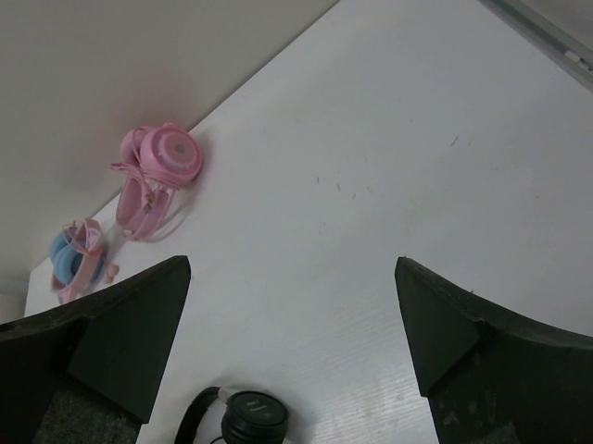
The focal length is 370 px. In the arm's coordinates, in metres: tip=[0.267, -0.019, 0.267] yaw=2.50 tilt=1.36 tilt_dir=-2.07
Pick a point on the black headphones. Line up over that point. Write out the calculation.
Black headphones: pixel (256, 418)
Where the gripper would land: (453, 335)
Offset right in the picture: about -0.200 m
Offset up in the picture: about -0.073 m
Picture right, in the arm's axes = (cos(yaw), sin(yaw)) = (cos(2.50), sin(2.50)) = (-0.801, 0.598)
Picture up, in the arm's axes = (-sin(yaw), cos(yaw)) = (-0.598, -0.801)
Move = offset right * picture right + offset up * picture up = -0.200 * (-0.801, 0.598) + (-0.073) * (-0.598, -0.801) = (0.204, -0.061) m
Goal = tip + move = (0.267, -0.019) + (0.204, -0.061) = (0.471, -0.080) m
Length of the move = sqrt(0.204^2 + (-0.061)^2) = 0.213 m
Lined up to begin with (within 0.02 m)? 0.213 >= 0.02, so no
